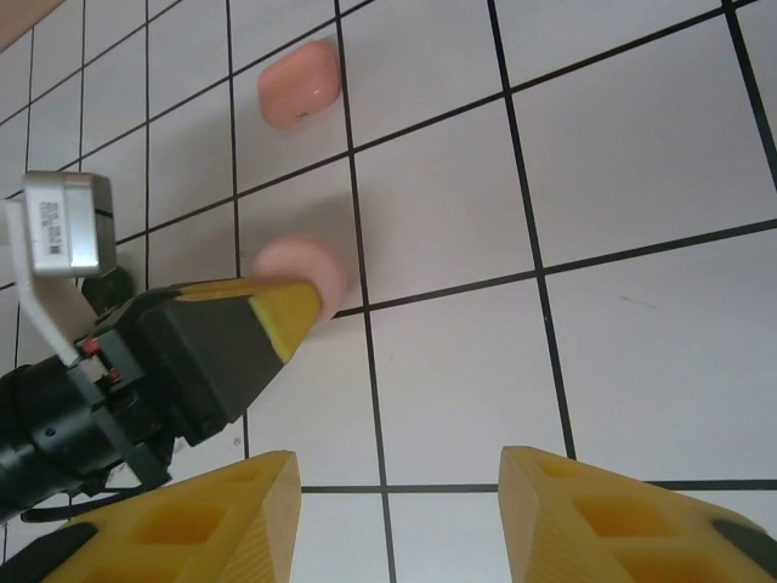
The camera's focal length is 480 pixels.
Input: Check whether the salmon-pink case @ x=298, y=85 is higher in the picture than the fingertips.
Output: Yes.
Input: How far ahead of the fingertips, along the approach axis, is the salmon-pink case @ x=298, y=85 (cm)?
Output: About 26.3cm.
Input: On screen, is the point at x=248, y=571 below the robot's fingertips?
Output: Yes.
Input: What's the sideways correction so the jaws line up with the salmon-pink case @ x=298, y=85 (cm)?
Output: 6.0cm left, approximately.
